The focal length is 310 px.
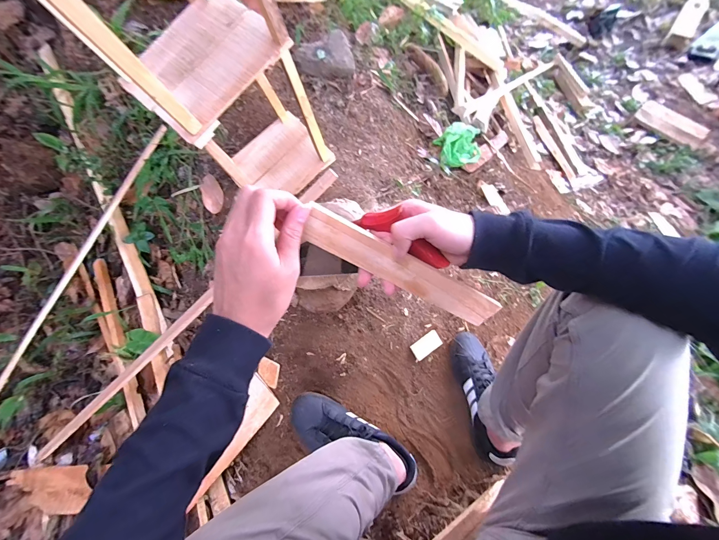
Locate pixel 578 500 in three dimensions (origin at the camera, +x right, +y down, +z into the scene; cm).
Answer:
(25.9, 27.2, 36.1)

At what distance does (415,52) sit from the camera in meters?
1.080

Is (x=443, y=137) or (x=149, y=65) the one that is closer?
(x=149, y=65)

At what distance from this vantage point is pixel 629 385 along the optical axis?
1.033ft

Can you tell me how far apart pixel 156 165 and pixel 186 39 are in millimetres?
412

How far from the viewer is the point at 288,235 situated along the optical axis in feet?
0.920

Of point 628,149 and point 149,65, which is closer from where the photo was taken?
point 149,65

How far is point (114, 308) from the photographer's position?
91.6 centimetres

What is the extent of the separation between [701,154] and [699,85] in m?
0.548

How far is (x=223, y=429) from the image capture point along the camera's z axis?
24.7 centimetres

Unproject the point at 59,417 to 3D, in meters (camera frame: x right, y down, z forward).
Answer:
(-0.849, 0.416, 0.863)

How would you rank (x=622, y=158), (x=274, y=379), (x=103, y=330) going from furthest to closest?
(x=622, y=158) → (x=103, y=330) → (x=274, y=379)

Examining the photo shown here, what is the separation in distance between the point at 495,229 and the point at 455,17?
1260 mm

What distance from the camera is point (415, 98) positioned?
3.553 feet

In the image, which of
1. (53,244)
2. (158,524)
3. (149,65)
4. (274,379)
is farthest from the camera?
(53,244)

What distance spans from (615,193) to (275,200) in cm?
156.2

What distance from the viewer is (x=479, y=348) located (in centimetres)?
73.1

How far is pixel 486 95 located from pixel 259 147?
0.955m

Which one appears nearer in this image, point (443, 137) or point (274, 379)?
point (274, 379)

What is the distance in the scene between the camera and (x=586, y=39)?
171.0 centimetres

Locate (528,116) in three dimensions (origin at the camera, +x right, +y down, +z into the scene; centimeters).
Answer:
(74.4, -67.4, 134.4)

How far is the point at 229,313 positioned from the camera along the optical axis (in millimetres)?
259

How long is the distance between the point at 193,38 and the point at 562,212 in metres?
1.165
